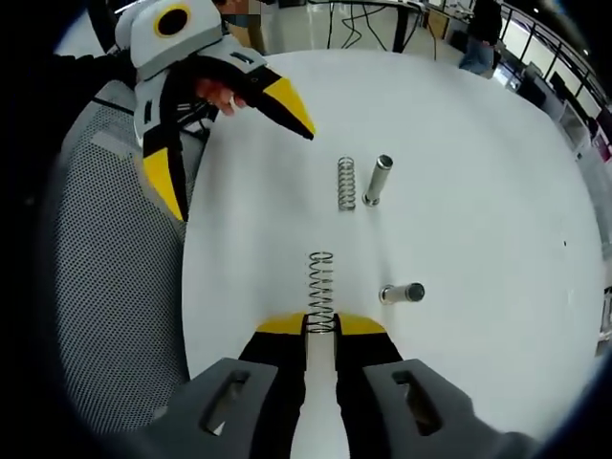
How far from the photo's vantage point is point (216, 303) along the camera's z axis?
0.529ft

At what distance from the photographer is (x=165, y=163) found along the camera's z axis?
10.1 centimetres

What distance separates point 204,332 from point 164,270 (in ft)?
0.27

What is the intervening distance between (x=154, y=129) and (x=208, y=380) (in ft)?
0.51

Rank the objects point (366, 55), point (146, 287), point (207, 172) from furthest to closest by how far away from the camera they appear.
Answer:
point (366, 55), point (207, 172), point (146, 287)

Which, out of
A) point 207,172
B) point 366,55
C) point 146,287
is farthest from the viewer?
point 366,55

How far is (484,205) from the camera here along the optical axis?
0.582 ft

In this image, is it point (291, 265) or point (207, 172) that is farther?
point (207, 172)

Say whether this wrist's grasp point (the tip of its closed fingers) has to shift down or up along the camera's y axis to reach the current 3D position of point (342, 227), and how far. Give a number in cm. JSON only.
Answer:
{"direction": "up", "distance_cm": 6.1}

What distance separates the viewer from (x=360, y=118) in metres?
0.23

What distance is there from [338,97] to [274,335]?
0.29 metres

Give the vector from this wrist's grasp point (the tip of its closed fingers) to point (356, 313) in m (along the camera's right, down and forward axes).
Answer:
(0.031, 0.009, 0.027)

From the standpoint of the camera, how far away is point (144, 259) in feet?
0.51

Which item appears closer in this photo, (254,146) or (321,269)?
(321,269)

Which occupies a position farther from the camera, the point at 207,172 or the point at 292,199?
the point at 207,172

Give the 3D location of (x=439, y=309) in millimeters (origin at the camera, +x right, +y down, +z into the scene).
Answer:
(113, 75, 146)

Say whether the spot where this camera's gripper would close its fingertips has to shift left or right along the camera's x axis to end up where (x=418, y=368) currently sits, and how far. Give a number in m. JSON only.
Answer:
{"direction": "right", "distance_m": 0.031}

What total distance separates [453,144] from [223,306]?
1.087 ft

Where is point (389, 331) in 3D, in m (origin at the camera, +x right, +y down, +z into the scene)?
(0.064, 0.088, 0.145)

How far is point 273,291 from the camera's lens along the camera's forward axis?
0.16 meters

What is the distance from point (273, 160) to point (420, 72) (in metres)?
0.37

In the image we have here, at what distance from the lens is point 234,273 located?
171mm

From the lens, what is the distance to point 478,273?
0.15 meters

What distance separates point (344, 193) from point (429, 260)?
0.10 meters

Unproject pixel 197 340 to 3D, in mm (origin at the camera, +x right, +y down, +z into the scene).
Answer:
(-112, 110, 148)

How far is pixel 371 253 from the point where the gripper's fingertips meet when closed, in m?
0.07

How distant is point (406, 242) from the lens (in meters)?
0.17
